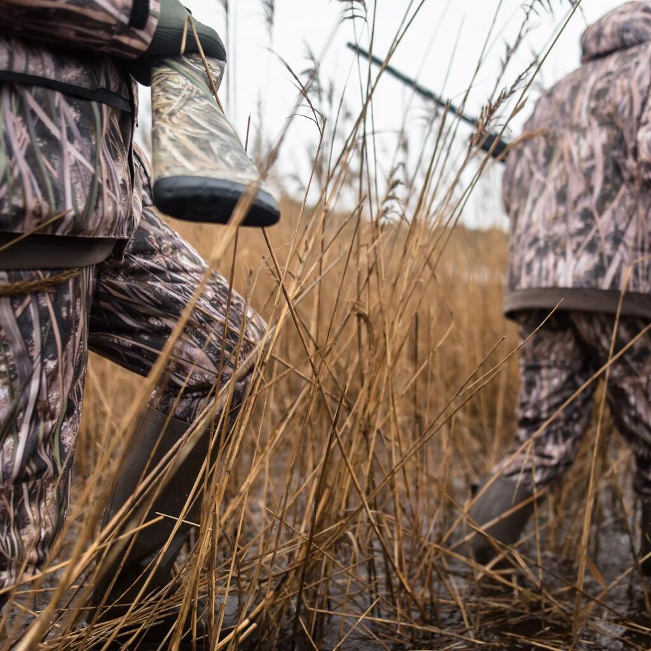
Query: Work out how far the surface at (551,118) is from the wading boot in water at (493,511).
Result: 100 centimeters.
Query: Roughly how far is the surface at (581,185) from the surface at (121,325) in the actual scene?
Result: 131 centimeters.
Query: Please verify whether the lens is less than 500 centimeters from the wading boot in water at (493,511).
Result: Yep.
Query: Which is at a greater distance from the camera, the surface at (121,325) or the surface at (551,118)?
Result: The surface at (551,118).
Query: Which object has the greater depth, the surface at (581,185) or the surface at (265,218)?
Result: The surface at (581,185).
